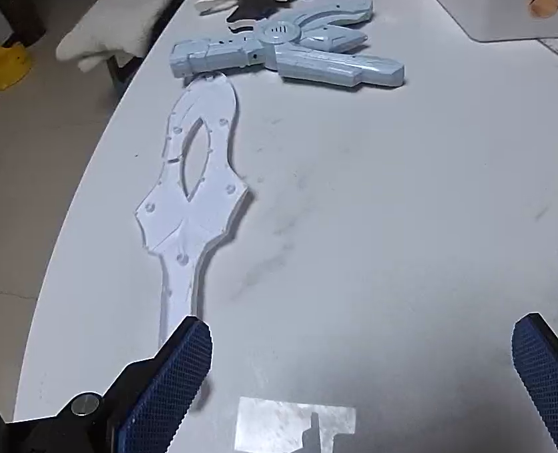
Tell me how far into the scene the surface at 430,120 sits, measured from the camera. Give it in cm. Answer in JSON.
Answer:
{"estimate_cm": 31.8}
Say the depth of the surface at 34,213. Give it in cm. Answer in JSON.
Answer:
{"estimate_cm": 135.8}
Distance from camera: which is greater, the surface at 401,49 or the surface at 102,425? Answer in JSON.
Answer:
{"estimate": "surface at 401,49"}
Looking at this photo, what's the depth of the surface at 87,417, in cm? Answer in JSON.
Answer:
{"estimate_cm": 7.3}
